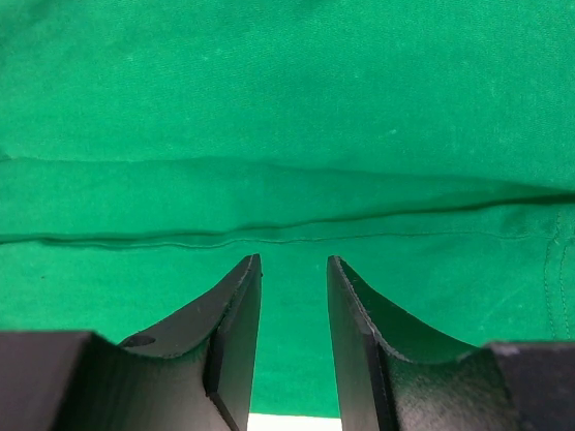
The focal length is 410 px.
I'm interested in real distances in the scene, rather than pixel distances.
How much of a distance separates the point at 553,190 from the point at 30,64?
25.0cm

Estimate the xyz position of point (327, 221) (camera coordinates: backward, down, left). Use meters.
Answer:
(-0.195, 0.003, -0.019)

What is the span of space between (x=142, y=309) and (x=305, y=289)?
9.9 cm

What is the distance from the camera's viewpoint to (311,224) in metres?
0.197

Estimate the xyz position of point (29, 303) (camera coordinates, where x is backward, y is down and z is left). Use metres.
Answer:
(-0.253, 0.055, 0.160)

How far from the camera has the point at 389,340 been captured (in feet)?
0.237

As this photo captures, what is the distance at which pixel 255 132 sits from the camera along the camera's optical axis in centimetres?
18.8

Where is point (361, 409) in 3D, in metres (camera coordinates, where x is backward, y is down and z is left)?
(-0.074, 0.036, -0.014)

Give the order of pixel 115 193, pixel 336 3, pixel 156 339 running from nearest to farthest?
pixel 156 339, pixel 336 3, pixel 115 193

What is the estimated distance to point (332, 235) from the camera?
0.197 m

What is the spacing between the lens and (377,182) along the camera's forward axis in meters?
0.184

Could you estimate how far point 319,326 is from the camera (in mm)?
215

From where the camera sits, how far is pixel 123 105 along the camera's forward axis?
7.79 inches

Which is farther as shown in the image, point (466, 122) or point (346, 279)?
point (466, 122)

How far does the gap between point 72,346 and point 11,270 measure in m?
0.261

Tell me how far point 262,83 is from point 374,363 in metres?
0.145

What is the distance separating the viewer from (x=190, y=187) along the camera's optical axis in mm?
205

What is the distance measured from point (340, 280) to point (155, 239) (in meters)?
0.136

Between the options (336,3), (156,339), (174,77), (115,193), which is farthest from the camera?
(115,193)

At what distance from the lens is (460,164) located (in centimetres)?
17.2

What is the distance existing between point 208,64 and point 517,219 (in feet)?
0.500

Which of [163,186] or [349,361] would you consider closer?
[349,361]

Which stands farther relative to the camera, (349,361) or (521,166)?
(521,166)
